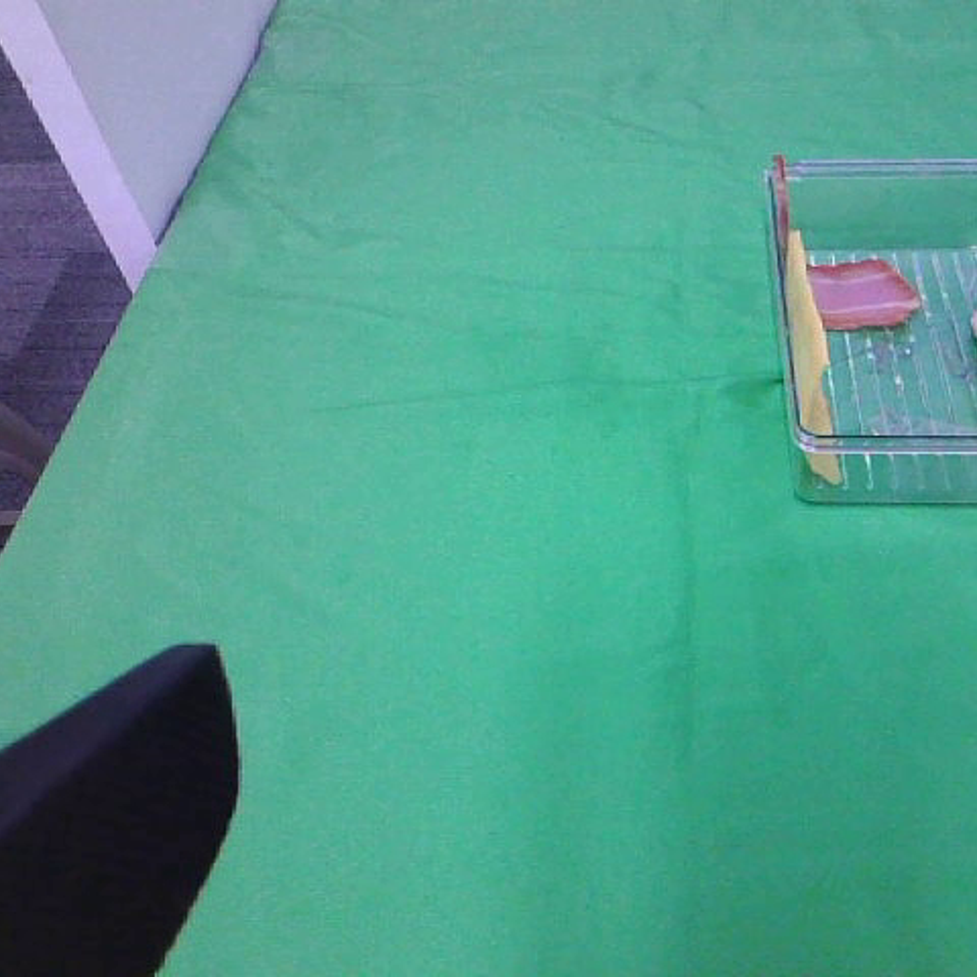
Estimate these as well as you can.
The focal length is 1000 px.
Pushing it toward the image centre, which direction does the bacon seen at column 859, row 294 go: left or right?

left

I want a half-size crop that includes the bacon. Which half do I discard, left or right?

left

